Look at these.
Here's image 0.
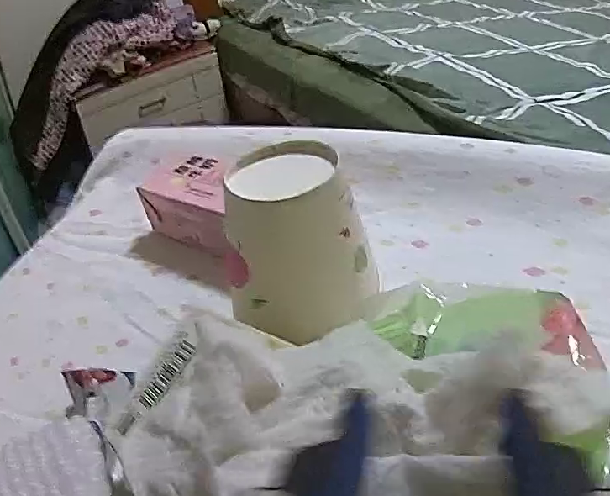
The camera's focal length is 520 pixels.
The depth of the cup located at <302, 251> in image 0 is 22cm.
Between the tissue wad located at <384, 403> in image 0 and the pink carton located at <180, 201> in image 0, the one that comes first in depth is the tissue wad.
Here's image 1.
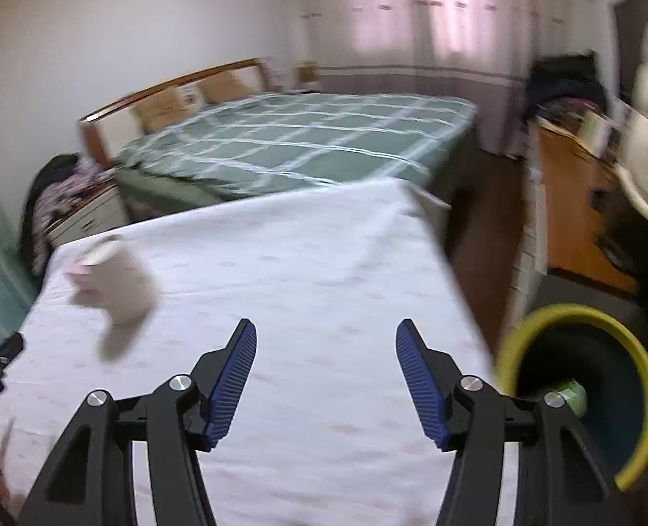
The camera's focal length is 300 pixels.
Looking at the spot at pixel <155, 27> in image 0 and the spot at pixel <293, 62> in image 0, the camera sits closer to the spot at pixel <293, 62> in image 0.
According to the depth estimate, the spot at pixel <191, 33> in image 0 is 195cm from the camera.
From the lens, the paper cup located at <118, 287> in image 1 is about 25cm away.
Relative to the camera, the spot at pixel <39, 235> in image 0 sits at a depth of 184cm.
